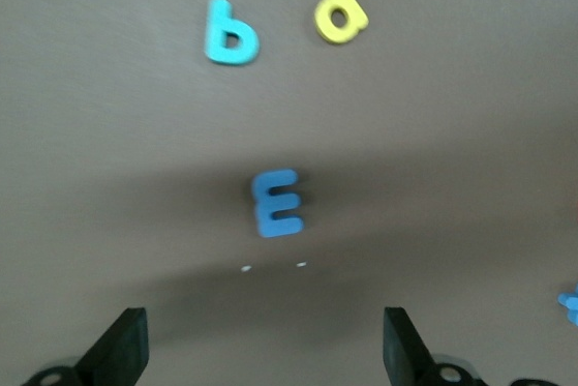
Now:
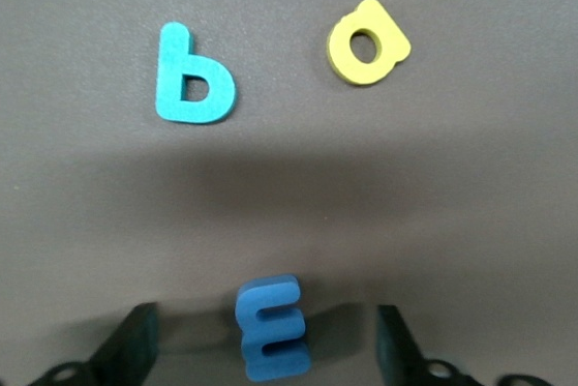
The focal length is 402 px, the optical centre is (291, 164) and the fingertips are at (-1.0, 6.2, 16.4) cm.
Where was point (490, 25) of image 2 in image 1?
[420, 9]
